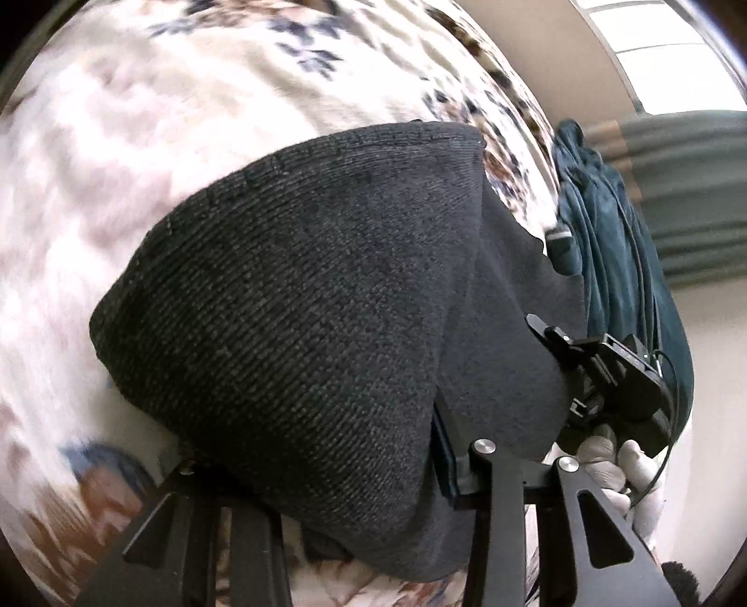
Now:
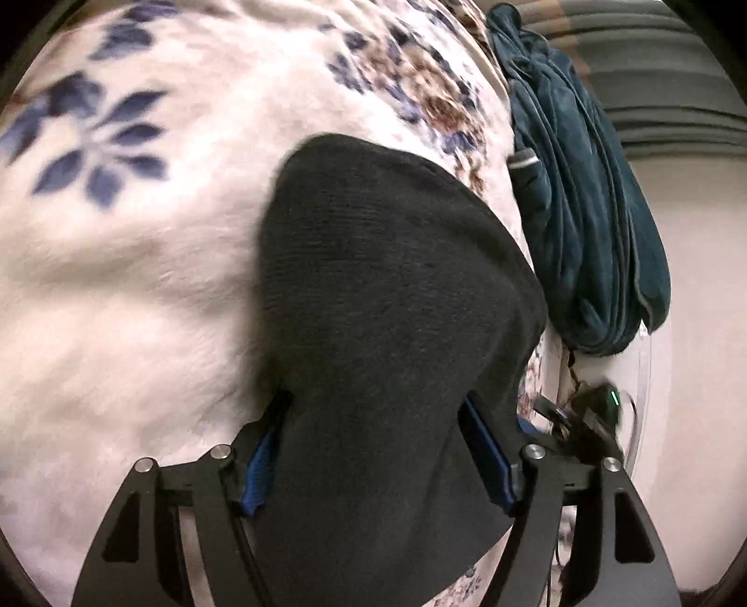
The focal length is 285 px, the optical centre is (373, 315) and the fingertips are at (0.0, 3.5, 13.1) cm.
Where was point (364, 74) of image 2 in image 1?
[442, 116]
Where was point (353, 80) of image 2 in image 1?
[436, 114]
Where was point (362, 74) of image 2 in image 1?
[441, 116]
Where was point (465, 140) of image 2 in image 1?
[507, 190]
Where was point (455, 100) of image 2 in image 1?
[505, 163]
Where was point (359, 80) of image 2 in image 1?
[440, 116]
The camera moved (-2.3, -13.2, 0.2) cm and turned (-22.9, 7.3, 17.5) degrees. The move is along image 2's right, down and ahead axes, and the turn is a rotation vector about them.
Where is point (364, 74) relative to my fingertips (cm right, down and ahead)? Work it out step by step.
Match in image 1: (442, 116)
Lens distortion: too large to triangulate
Depth ~ 12.9 cm
Right of the camera ~ -0.6 cm
Down from the camera ~ -14.9 cm
From the fingertips = (right, down, depth) - fingertips = (-0.6, -14.9, 12.9) - (0.0, 3.5, 13.1) = (-0.6, -18.4, -0.2) cm
Between the fingers? no
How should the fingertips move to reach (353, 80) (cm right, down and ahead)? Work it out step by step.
Match in image 1: (436, 114)
Lens distortion: too large to triangulate
Depth ~ 12.2 cm
Right of the camera ~ -1.2 cm
Down from the camera ~ -13.6 cm
From the fingertips = (right, down, depth) - fingertips = (-1.2, -13.6, 12.2) - (0.0, 3.5, 13.1) = (-1.2, -17.1, -0.9) cm
Between the fingers? no
